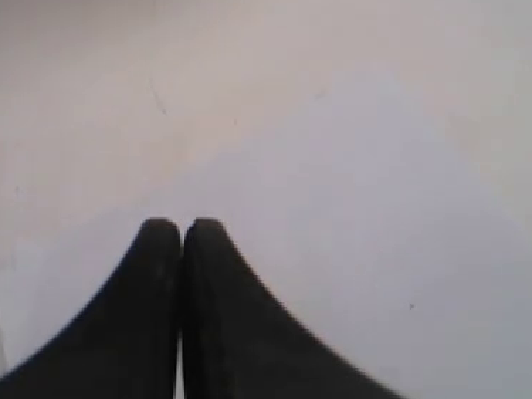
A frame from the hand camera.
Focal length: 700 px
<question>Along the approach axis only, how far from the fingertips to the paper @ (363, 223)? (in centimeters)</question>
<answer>17.5 cm</answer>
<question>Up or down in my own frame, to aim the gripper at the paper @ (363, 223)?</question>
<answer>down</answer>
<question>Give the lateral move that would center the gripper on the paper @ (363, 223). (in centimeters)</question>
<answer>8.6 cm right</answer>
